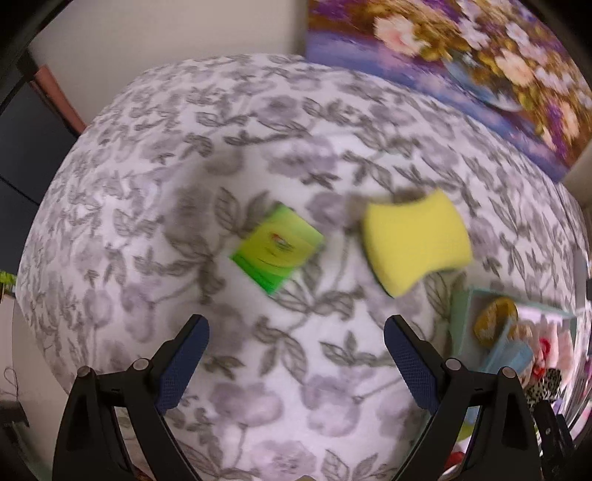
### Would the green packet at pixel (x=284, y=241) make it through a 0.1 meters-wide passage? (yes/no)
yes

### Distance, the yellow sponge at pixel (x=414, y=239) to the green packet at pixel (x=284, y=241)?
0.103 meters

